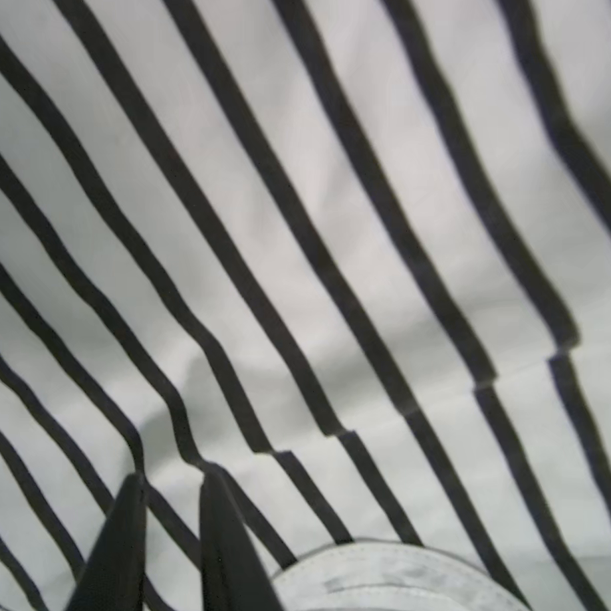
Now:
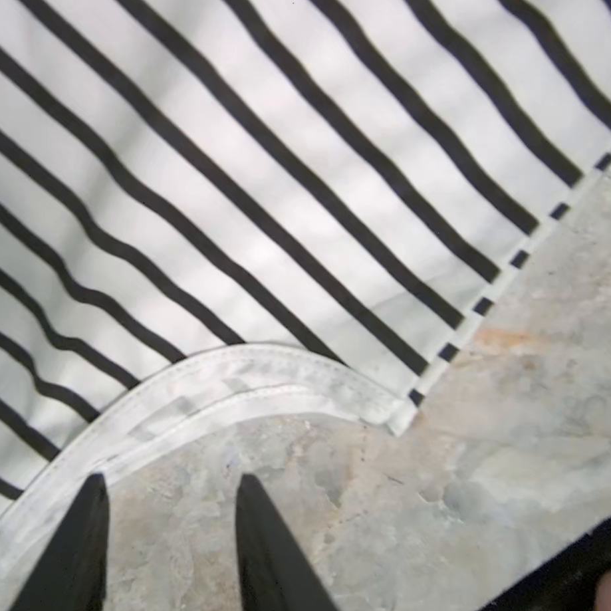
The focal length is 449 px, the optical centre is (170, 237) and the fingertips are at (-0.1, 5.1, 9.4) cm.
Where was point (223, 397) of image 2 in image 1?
[372, 584]
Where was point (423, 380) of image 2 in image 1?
out of view
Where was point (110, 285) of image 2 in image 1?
[304, 455]
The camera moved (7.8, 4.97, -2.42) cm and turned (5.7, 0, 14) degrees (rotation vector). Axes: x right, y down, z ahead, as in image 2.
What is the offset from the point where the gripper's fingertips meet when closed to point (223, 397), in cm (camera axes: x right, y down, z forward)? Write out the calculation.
Match in image 1: (372, 584)
Lens distortion: small
Without the rotation = (372, 584) rotated by (-5.7, 0, -14) degrees = (479, 594)
Parallax in x = 479 - 223 = 256 px
Pixels from centre = 479 - 170 = 309 px
Depth = (focal length × move right - pixels from centre × move ahead) / parallax = (449 × 7.8 - 309 × (-2.42)) / 256 = (3502.2 - (-747.78)) / 256 = 4249.98 / 256 = 16.6 cm
Right of the camera ≈ 2.0 cm
Down from the camera ≈ 5.5 cm
From the fingertips = (right, down, depth) - fingertips = (2.0, 5.5, 16.6) - (-0.1, 5.1, 9.4) = (2.1, 0.4, 7.2) cm
Between the fingers? no
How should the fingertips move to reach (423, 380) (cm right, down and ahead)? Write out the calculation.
Match in image 1: out of view, so can't triangulate
Estimated depth ≈ 16.6 cm
Right of the camera ≈ 9.4 cm
Down from the camera ≈ 4.9 cm
From the fingertips = (right, down, depth) - fingertips = (9.4, 4.9, 16.6) - (-0.1, 5.1, 9.4) = (9.5, -0.2, 7.2) cm
Between the fingers? no
